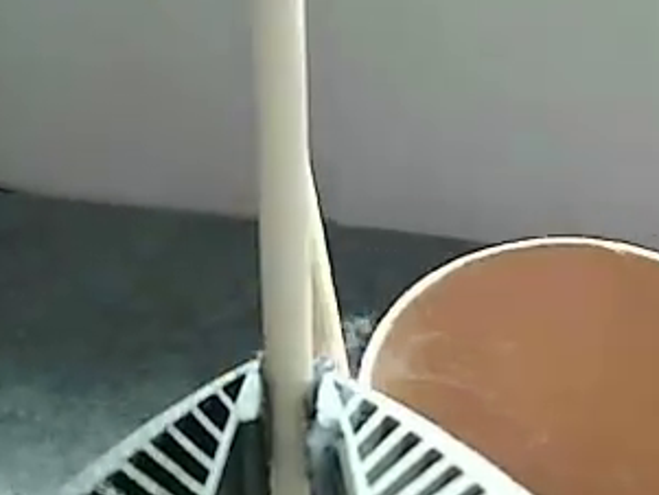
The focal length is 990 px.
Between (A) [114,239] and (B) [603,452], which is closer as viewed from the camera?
(B) [603,452]

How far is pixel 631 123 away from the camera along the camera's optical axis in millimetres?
426

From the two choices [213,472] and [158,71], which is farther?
[158,71]

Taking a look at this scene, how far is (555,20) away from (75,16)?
0.759 ft

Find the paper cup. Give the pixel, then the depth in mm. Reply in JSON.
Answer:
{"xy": [576, 371], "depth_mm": 222}

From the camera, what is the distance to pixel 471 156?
0.463 meters

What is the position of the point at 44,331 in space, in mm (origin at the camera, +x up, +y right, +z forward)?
(-41, -138, 480)

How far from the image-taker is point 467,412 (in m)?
0.227

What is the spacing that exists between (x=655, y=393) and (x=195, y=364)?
27.1 centimetres

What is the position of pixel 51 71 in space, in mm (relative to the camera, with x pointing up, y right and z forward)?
(91, -144, 512)

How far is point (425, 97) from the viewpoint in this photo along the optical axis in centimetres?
45.0

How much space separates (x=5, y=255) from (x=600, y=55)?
0.324 metres

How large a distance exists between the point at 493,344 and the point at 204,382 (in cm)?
24.2

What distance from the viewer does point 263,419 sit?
12.9 centimetres

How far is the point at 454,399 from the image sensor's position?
222mm

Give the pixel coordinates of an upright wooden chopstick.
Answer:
(272, 42)

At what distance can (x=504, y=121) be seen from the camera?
445 millimetres

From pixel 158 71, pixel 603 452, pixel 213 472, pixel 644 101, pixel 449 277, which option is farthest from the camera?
pixel 158 71

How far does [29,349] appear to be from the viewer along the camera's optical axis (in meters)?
0.471
